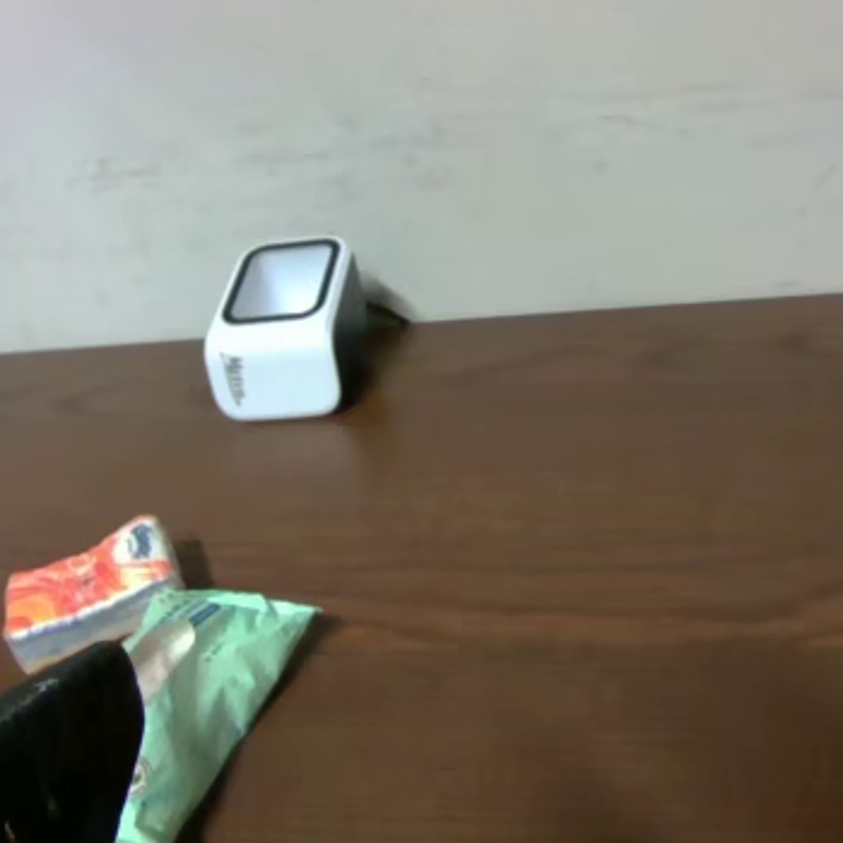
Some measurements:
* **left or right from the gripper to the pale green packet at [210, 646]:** left
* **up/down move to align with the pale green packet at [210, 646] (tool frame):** down by 0.131 meters
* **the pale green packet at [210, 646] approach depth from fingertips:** 0.168 meters
